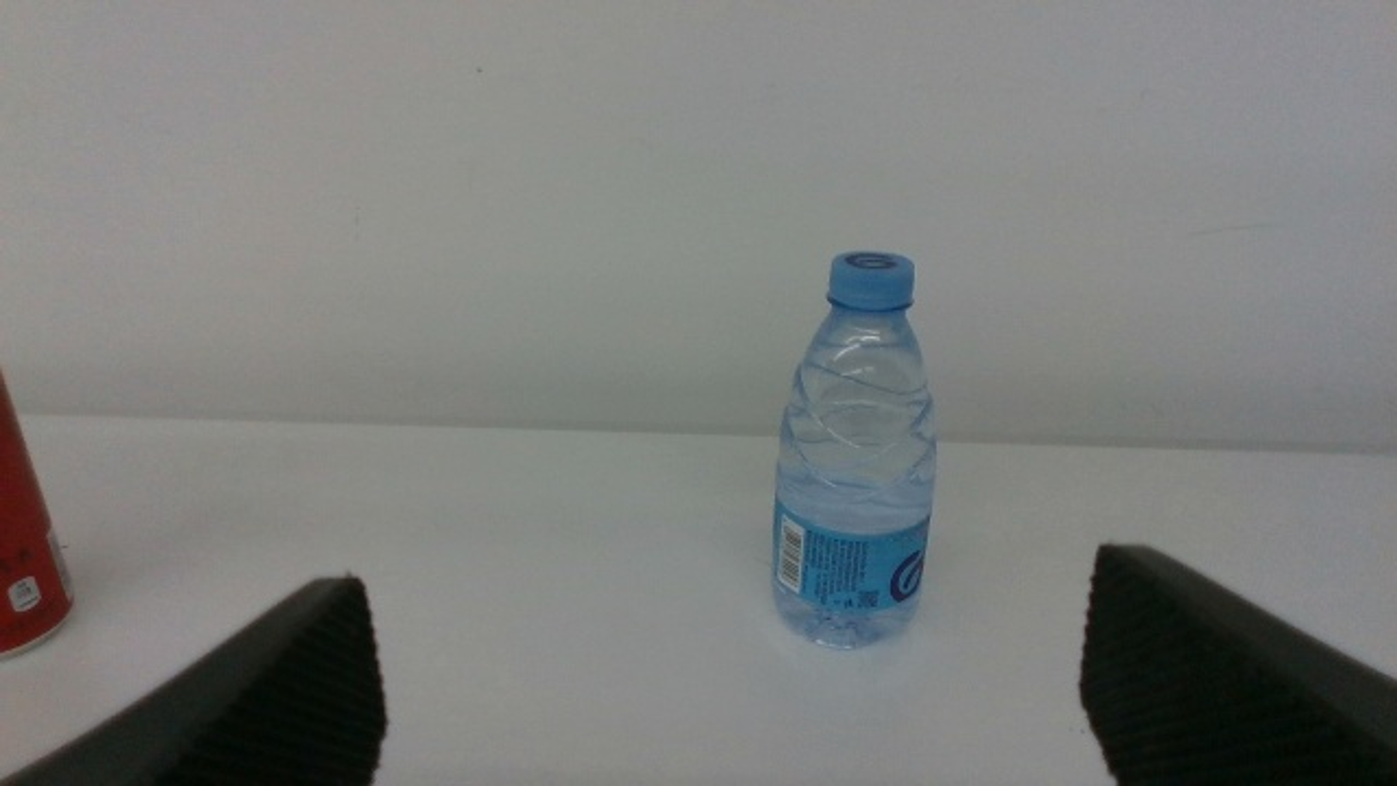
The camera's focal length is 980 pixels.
[request] If you convert top-origin pixel y to y-up coordinates using y' = height - y, which has the smaller y', the bottle near column 856, row 466 or the red soda can near column 36, row 588?
[reply] the red soda can
[request] Which has less clearance from the photo's top edge, the bottle near column 856, row 466 or the red soda can near column 36, row 588?
[reply] the bottle
[request] If the red soda can near column 36, row 588 were slid sideways to the farther side edge of the photo, which edge would it reach, right or left?
[reply] right
[request] If an outpainting tool extended the scene outward past the bottle near column 856, row 466, away from the red soda can near column 36, row 588, which border would grow, left or right?
[reply] right
